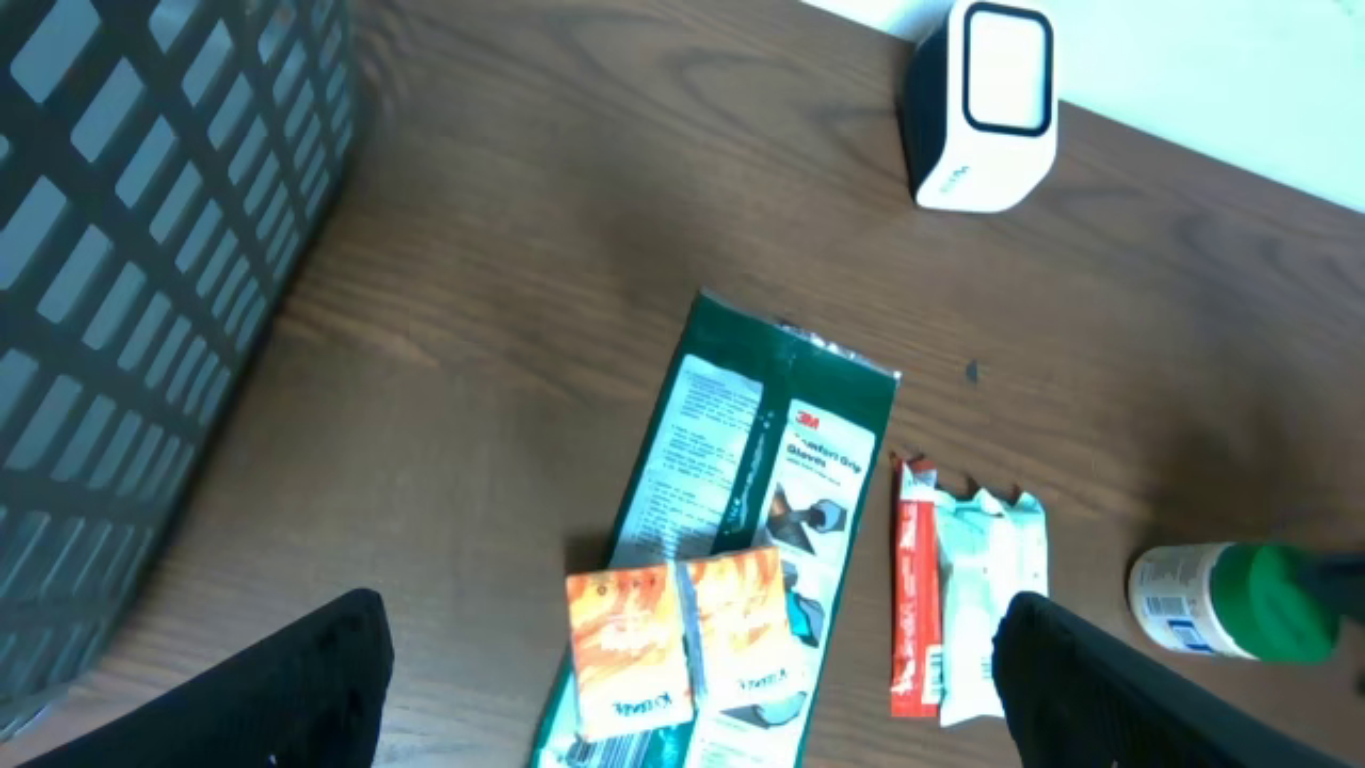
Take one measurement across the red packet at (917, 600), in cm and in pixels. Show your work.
Actual size ≈ 14.7 cm
Endpoints: (917, 461), (917, 715)
Apparent size = 715 - 461 = 254 px
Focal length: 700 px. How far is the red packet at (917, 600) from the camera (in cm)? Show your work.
Distance = focal length · actual size / apparent size = 700 · 14.7 / 254 = 40.5 cm
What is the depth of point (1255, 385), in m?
0.542
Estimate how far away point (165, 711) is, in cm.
6.1
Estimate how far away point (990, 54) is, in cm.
45.4
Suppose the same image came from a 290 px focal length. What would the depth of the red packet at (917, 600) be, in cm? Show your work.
Distance = focal length · actual size / apparent size = 290 · 14.7 / 254 = 16.8 cm
